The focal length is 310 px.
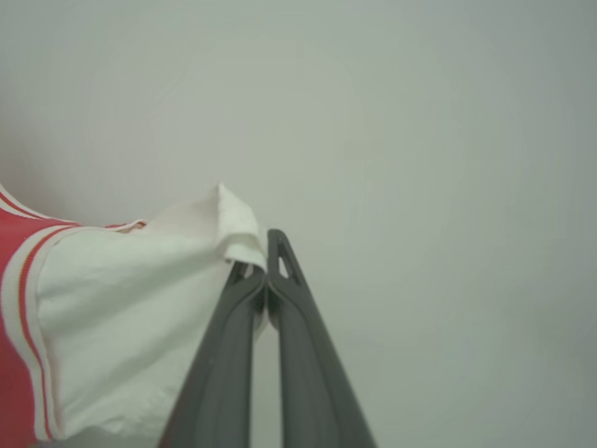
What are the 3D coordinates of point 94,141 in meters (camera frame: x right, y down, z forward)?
(-0.218, -0.089, 0.299)

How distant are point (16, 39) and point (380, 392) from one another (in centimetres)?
57.8

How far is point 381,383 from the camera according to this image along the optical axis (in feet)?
1.261

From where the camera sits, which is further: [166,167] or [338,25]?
[166,167]

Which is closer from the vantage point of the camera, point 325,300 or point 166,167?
point 166,167

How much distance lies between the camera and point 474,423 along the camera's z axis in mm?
393

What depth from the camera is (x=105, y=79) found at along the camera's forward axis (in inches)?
11.25

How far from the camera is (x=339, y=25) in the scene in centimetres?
27.7

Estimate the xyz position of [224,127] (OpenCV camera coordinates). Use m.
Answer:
(-0.075, -0.099, 0.301)

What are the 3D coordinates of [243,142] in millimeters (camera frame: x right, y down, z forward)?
(-56, -84, 304)

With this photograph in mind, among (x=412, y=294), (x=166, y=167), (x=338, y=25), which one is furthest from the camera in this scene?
(x=412, y=294)

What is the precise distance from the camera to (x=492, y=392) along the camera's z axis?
0.376m

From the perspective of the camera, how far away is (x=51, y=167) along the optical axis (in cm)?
29.8

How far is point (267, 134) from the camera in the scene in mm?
302

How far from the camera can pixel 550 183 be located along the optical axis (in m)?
0.298

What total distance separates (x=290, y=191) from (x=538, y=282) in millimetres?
269

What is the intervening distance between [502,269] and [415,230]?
9.9cm

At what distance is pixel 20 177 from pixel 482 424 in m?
0.623

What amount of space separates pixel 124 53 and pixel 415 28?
27.7cm

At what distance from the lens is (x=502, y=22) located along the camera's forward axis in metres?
0.269

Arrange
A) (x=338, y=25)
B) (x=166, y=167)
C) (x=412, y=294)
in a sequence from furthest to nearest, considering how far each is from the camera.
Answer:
1. (x=412, y=294)
2. (x=166, y=167)
3. (x=338, y=25)

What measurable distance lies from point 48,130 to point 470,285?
0.479m

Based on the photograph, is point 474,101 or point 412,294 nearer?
point 474,101
